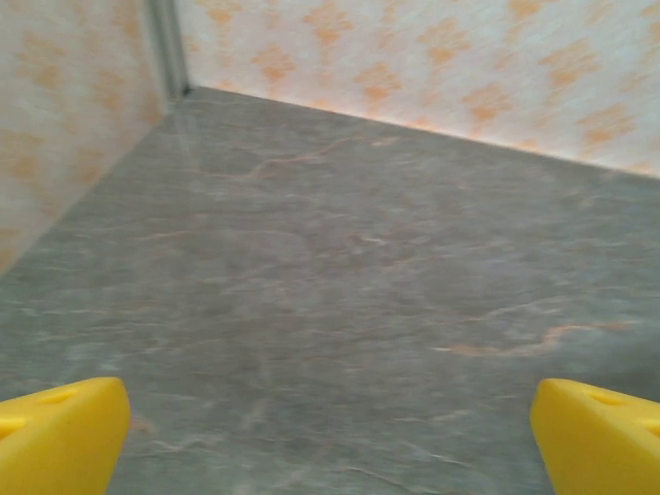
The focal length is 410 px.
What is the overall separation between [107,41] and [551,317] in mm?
548

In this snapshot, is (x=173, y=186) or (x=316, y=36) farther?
(x=316, y=36)

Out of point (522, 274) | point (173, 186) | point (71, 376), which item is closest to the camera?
point (71, 376)

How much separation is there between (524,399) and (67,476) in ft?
0.98

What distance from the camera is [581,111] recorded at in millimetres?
488

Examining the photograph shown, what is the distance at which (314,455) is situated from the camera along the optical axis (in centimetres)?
25.8

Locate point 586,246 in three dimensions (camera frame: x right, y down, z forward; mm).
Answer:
(261, -2, 402)

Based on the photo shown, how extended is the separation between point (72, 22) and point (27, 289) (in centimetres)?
28.0

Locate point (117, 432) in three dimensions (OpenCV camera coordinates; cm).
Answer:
(-4.7, 4.2, 9.1)

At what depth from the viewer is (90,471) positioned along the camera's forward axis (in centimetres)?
8.1

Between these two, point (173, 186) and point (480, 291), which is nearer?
point (480, 291)

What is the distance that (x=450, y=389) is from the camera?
293 mm

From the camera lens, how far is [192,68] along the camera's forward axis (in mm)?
583

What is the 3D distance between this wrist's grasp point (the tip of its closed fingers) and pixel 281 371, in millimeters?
210

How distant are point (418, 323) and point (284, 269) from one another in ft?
0.40

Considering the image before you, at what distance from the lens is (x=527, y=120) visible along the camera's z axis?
0.51m

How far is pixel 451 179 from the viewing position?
1.509 ft

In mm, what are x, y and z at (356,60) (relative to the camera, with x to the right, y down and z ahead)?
(40, -240, 516)

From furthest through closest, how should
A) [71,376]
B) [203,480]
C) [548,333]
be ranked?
[548,333]
[71,376]
[203,480]

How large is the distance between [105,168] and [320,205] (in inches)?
11.49

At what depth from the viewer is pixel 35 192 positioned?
414mm

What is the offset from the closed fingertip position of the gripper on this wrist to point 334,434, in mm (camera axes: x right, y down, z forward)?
(5, 89, 174)

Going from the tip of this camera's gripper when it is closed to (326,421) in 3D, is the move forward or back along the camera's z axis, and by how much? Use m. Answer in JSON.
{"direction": "forward", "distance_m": 0.179}

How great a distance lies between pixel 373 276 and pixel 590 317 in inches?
7.40

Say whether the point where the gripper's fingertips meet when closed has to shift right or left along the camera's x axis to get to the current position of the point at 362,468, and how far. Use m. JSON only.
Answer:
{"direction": "right", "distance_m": 0.023}

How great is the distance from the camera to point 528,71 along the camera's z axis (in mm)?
473
